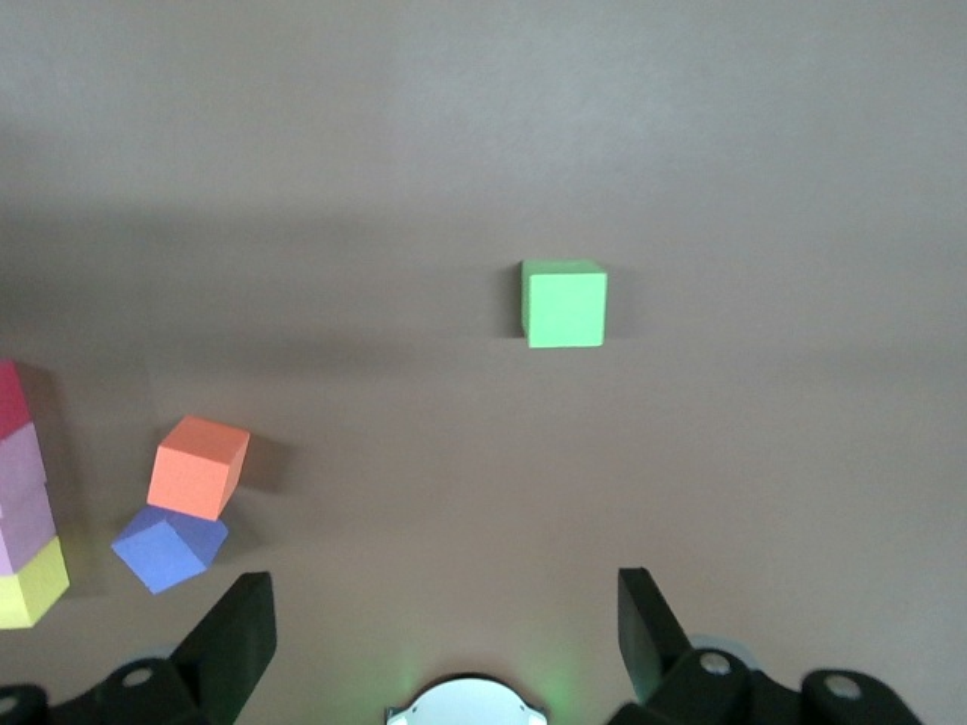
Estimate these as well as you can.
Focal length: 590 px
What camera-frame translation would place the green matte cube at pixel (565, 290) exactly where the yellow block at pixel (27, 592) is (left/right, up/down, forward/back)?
left: 19.1in / down: 10.6in / forward: 2.8in

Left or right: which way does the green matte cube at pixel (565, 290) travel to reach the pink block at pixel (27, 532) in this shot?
left

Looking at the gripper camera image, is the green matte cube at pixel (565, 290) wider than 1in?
yep

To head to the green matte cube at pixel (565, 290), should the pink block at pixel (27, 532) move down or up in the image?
up

